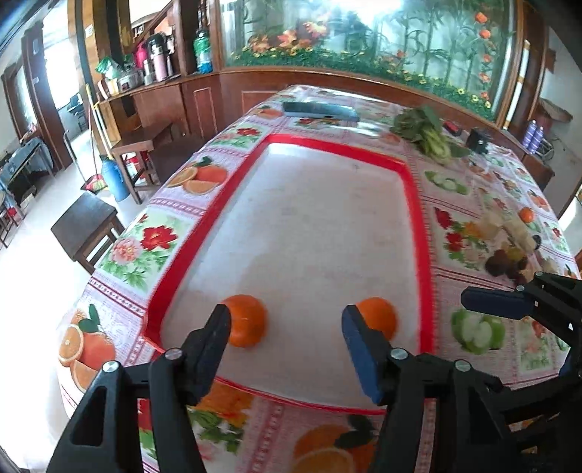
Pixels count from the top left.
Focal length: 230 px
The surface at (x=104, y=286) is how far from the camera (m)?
0.165 m

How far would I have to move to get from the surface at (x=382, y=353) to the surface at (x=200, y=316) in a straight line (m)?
0.140 m

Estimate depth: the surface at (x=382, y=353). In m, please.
0.074 m

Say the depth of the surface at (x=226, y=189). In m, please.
0.229 m

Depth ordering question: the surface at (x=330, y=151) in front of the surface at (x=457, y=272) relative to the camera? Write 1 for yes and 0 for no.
0

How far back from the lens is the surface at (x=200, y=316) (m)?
0.164 m

